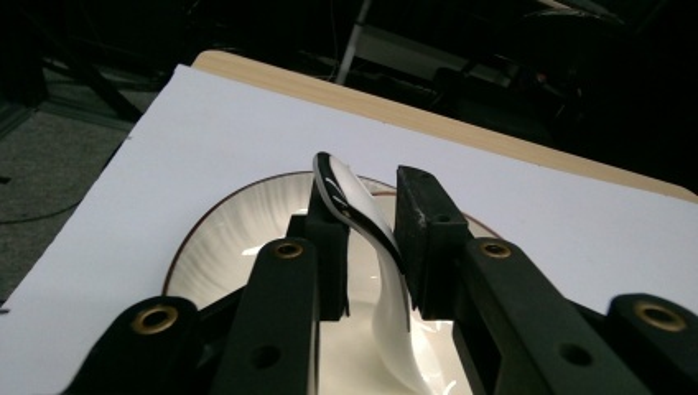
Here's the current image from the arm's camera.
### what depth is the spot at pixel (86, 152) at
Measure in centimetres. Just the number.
106.0

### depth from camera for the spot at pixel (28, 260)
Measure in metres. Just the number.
0.788

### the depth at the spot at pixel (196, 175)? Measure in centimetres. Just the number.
23.2

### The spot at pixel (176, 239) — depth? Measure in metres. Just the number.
0.193

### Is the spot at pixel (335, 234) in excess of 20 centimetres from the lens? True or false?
False

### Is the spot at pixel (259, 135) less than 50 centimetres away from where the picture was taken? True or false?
True

